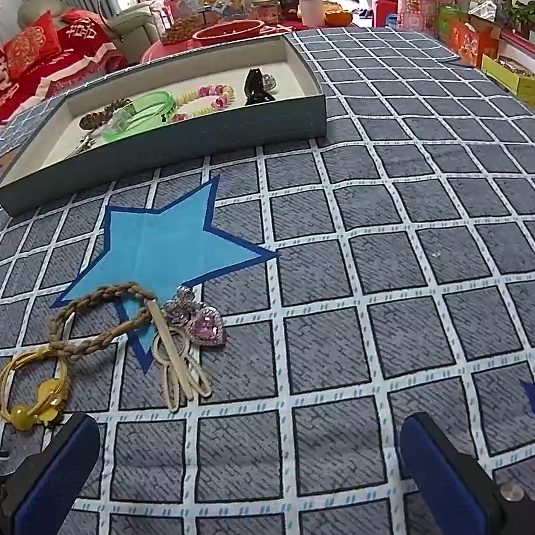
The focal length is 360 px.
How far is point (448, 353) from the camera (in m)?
0.138
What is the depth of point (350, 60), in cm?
33.1
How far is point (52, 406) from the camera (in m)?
0.156
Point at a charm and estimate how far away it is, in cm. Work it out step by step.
Location: (204, 331)
Edge pixels: (205, 306), (205, 346)
Size in pixels = 346 - 306 = 40 px
Actual size ≈ 1.8 cm
Depth = focal length · actual size / size in pixels = 360 · 1.8 / 40 = 16.2 cm
